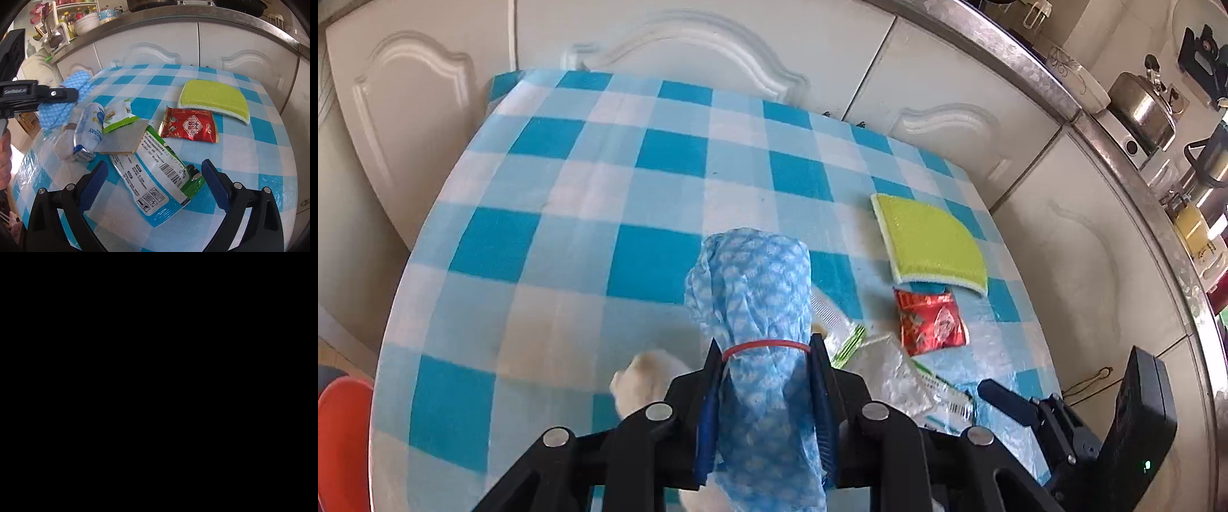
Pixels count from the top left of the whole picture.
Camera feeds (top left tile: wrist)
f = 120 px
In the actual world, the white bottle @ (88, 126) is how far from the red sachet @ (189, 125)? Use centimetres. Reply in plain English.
The 3D distance between the white bottle @ (88, 126) and the red sachet @ (189, 125) comes to 13.4cm.
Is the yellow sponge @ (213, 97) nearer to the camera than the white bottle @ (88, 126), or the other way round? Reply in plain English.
Of the white bottle @ (88, 126) and the yellow sponge @ (213, 97), the camera is closer to the white bottle.
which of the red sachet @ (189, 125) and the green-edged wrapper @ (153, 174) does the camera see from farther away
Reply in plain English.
Between the green-edged wrapper @ (153, 174) and the red sachet @ (189, 125), the one that lies farther from the camera is the red sachet.
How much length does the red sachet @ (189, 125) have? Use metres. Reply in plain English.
Measured end to end, the red sachet @ (189, 125) is approximately 0.078m.
